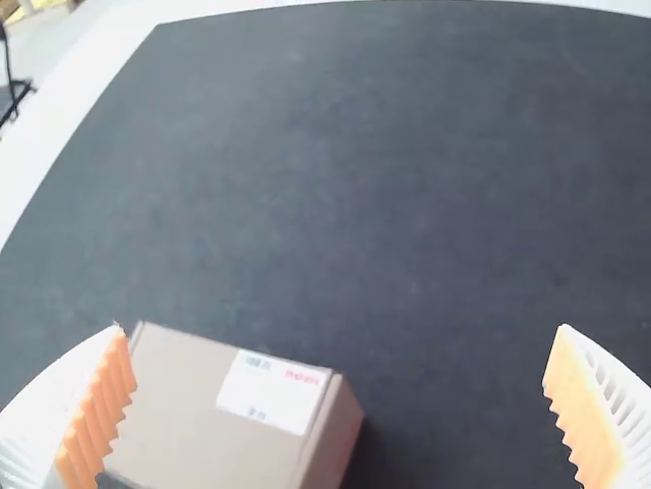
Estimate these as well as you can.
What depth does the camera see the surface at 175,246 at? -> 591 mm
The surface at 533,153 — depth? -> 549 mm
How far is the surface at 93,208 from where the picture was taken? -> 671 mm
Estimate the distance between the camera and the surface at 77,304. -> 579 mm
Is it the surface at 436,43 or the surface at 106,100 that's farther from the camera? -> The surface at 106,100
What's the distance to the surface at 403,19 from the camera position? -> 757 mm
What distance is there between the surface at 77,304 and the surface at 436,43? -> 567 mm
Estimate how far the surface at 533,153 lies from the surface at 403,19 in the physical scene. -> 336 mm
